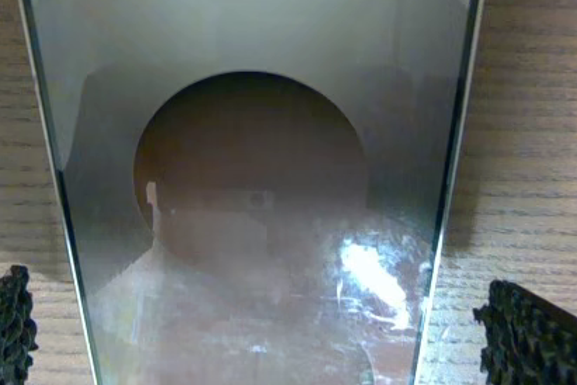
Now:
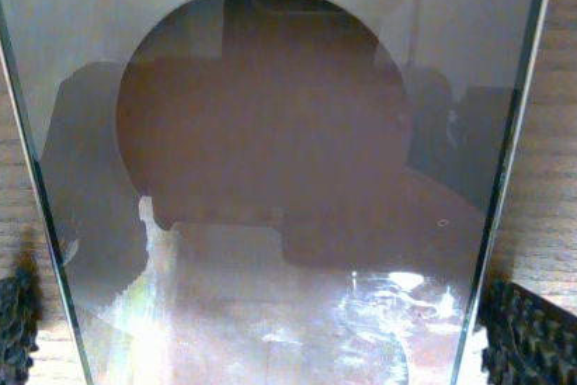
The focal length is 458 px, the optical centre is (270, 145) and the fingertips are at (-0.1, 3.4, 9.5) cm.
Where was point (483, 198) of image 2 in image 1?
[428, 231]
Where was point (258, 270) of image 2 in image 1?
[247, 289]
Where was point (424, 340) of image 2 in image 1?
[385, 350]
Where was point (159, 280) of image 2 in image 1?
[159, 300]
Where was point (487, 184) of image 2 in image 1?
[432, 219]
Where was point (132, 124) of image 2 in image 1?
[146, 176]
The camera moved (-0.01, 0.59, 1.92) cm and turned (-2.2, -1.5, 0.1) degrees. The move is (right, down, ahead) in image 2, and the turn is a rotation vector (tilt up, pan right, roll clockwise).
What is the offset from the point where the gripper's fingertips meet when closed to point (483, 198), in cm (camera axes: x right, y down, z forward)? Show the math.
Match in image 1: (428, 231)
Lens distortion: small
With the camera's turn undone = (428, 231) rotated by (2.2, 1.5, -0.1) degrees = (441, 213)
Parallax in x = 441 - 483 = -42 px
Pixels from centre = 441 - 270 = 171 px
Depth = (focal length * move right - pixels from centre * move ahead) / parallax = (458 * (-0.01) - 171 * 1.92) / (-42) = (-4.58 - 328.32) / (-42) = -332.9 / (-42) = 7.9 cm
Right of the camera = (x - centre x) * depth / focal length = (483 - 270) * 7.9 / 458 = 3.7 cm
Down from the camera = (y - centre y) * depth / focal length = (198 - 145) * 7.9 / 458 = 0.9 cm
Offset = (right, down, depth) - fingertips = (3.7, 0.9, 7.9) - (-0.1, 3.4, 9.5) = (3.8, -2.5, -1.6) cm
Between the fingers? no
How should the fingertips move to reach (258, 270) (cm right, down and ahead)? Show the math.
Match in image 1: (247, 289)
Lens distortion: small
With the camera's turn undone = (247, 289) rotated by (2.2, 1.5, -0.1) degrees = (259, 270)
Parallax in x = 259 - 258 = 1 px, too small to triangulate
Depth by eye ~ 9.0 cm
Right of the camera = (x - centre x) * depth / focal length = (258 - 270) * 9.0 / 458 = -0.2 cm
Down from the camera = (y - centre y) * depth / focal length = (270 - 145) * 9.0 / 458 = 2.5 cm
Offset = (right, down, depth) - fingertips = (-0.2, 2.5, 9.0) - (-0.1, 3.4, 9.5) = (-0.1, -0.9, -0.5) cm
Between the fingers? maybe
